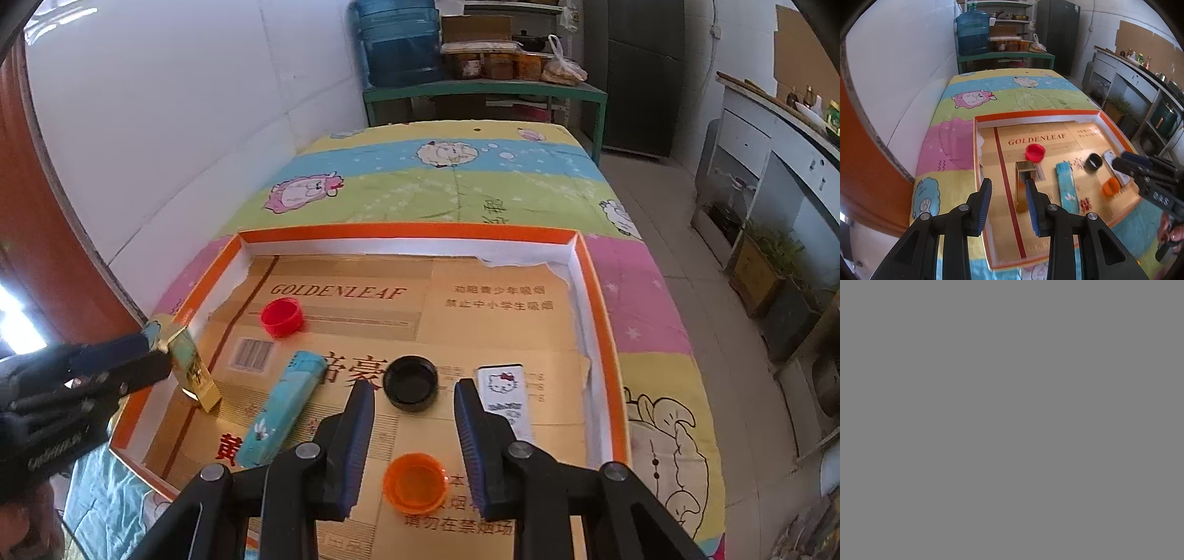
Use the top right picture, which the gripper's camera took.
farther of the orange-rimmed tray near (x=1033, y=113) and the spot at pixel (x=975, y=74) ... The spot at pixel (x=975, y=74)
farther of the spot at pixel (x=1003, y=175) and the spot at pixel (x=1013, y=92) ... The spot at pixel (x=1013, y=92)
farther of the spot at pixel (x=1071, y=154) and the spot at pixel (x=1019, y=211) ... The spot at pixel (x=1071, y=154)
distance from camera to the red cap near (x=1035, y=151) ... 8.2 inches
